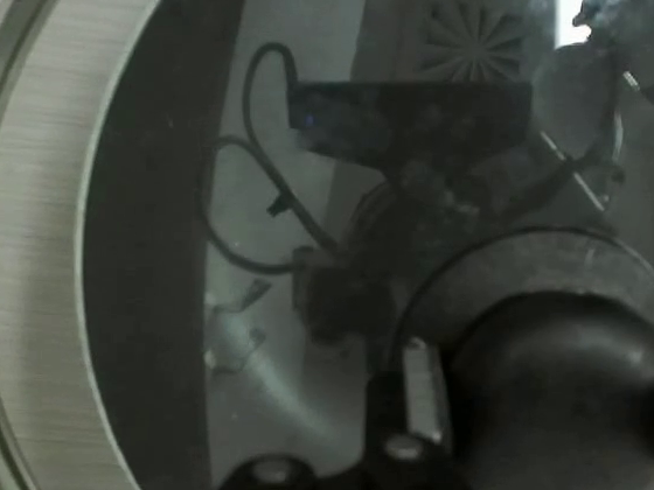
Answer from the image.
**Work out which of the black knob at pixel (x=566, y=351) and the point at (x=244, y=235) is closer to the camera.**
black knob at pixel (x=566, y=351)

**Along the viewing direction, how far away is the point at (x=392, y=478)? I need it in cm. Just the number.**
11.7

**I need to know: is the point at (x=646, y=91) over 10 centimetres from the camera? (Y/N)**
Y

**How do the point at (x=247, y=488) and the point at (x=342, y=127) compare, which is closer to the camera?**
point at (x=247, y=488)

**How far into the scene is the point at (x=48, y=398), counting from the camera? I need it in cm. Just the number.**
33.0

**Work out how far the point at (x=192, y=240) is from the camera's viewpoint. I need it in cm. Just the number.**
19.2

